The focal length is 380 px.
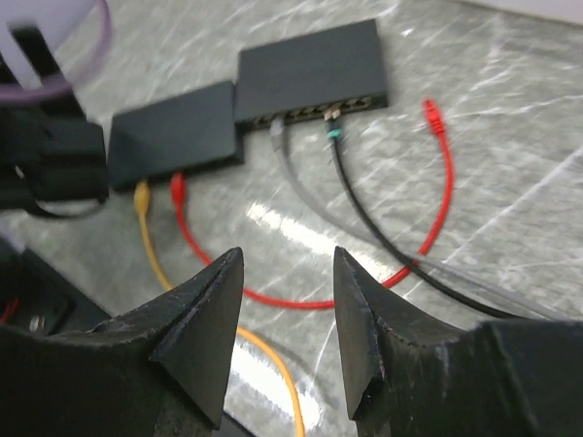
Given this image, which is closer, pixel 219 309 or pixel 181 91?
pixel 219 309

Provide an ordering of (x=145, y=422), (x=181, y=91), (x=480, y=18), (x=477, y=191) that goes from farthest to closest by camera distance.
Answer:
1. (x=181, y=91)
2. (x=480, y=18)
3. (x=477, y=191)
4. (x=145, y=422)

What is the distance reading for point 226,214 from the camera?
1.275 feet

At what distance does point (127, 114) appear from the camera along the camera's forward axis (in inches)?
17.79

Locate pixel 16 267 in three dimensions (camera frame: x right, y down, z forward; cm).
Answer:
(-30.3, 5.4, 42.4)

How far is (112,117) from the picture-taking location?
0.496m

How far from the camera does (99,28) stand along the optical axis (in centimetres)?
58.2

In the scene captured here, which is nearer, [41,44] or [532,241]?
[532,241]

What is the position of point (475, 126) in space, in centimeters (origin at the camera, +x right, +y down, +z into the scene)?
(16.9, -8.4, 34.4)

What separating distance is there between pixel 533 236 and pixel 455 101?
0.479ft

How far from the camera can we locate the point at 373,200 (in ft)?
1.140

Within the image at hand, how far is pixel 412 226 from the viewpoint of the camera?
0.328m

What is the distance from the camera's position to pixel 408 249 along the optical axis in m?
0.322

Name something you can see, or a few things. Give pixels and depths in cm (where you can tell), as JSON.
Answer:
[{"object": "red cable", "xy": [289, 304]}, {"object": "grey plug", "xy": [277, 130], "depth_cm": 38.9}, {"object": "yellow cable", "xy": [148, 241]}]

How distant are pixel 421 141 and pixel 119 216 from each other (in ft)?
1.087

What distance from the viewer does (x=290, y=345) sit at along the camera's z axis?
0.322 meters

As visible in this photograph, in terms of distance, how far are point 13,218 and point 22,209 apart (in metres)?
0.229

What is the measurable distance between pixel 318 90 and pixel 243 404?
296mm
